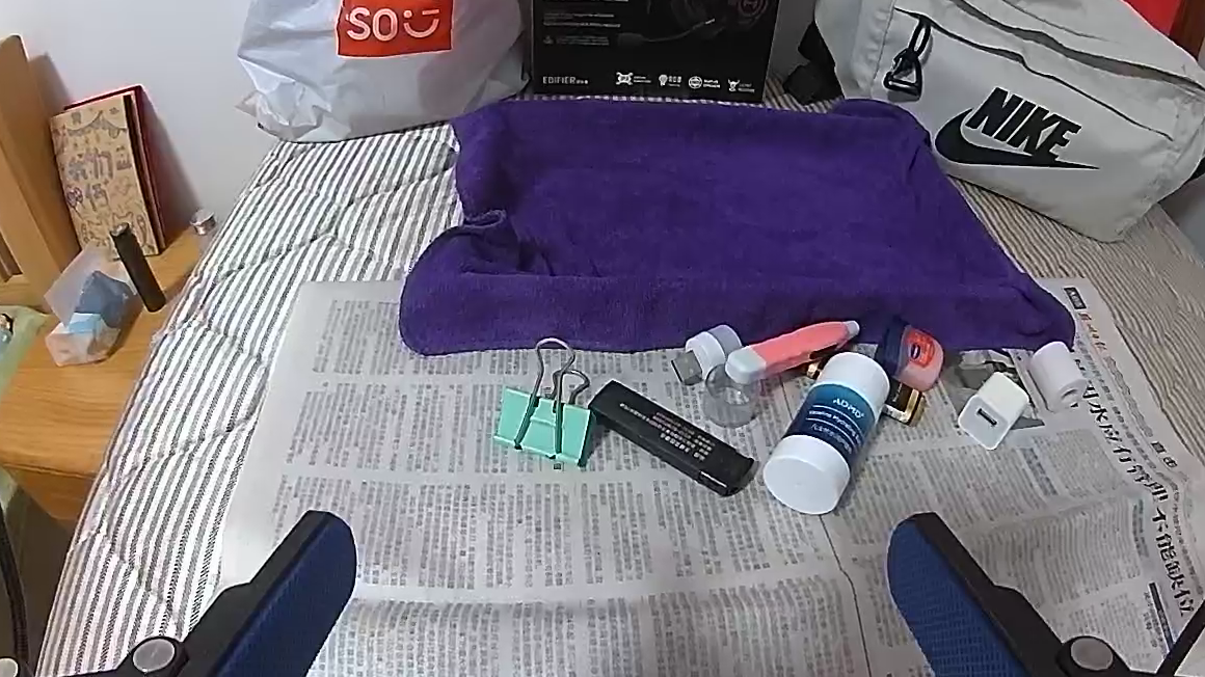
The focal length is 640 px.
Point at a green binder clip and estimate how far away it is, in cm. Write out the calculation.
Location: (537, 422)
Edge pixels: (503, 390), (583, 408)
Span in the image = sqrt((583 - 503)^2 + (408 - 390)^2) = 82 px
Actual span: about 3.8 cm
Depth = focal length * actual span / span in the image = 640 * 3.8 / 82 = 29.7 cm
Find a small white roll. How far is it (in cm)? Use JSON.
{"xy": [1056, 375], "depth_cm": 30.4}
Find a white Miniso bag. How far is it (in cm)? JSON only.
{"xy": [381, 19], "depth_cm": 39.3}
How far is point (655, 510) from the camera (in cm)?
26.9
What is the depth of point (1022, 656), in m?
0.064
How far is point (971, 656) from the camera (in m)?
0.075
